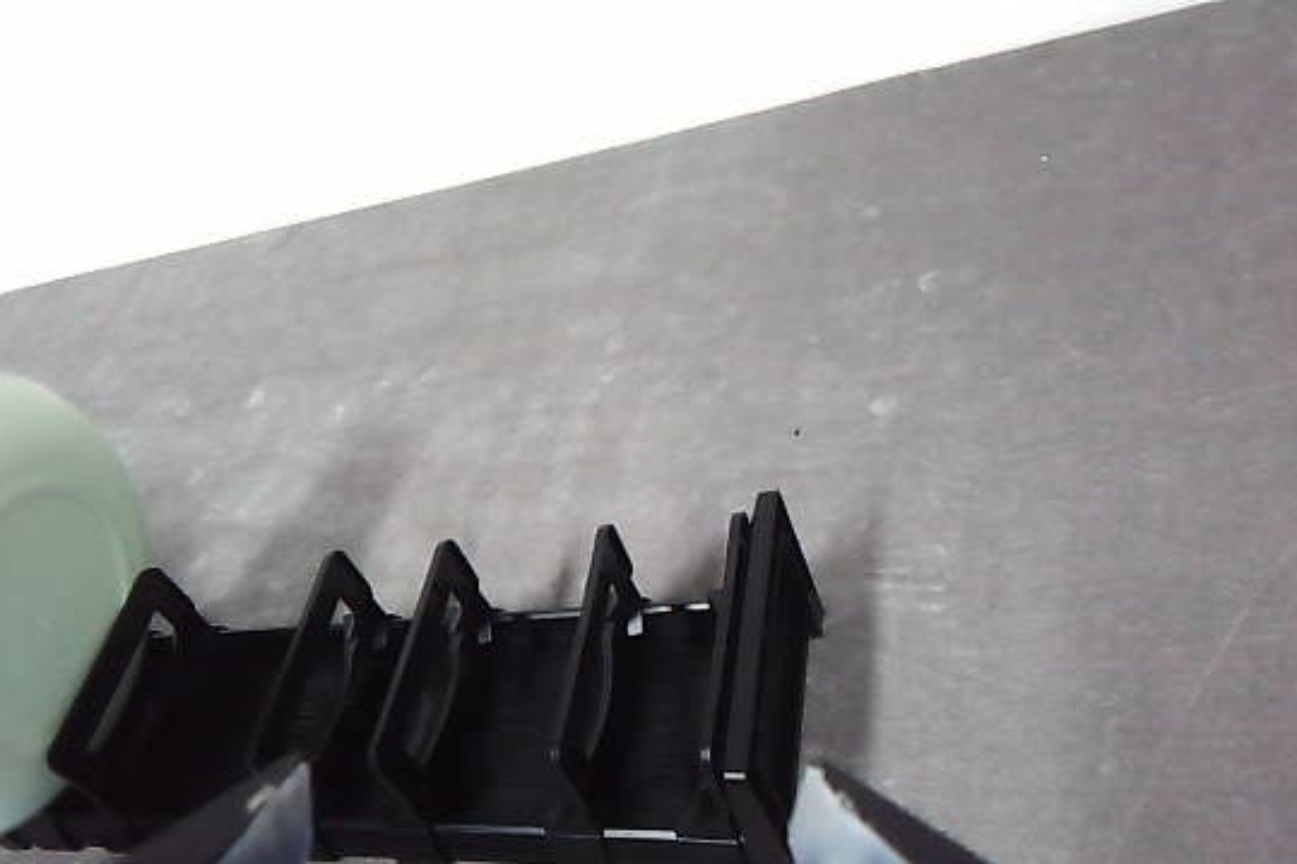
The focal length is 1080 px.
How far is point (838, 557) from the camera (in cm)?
46.4
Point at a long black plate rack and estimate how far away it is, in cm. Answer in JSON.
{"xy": [602, 735], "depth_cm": 42.2}
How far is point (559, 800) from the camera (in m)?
0.41
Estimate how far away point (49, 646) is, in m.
0.46
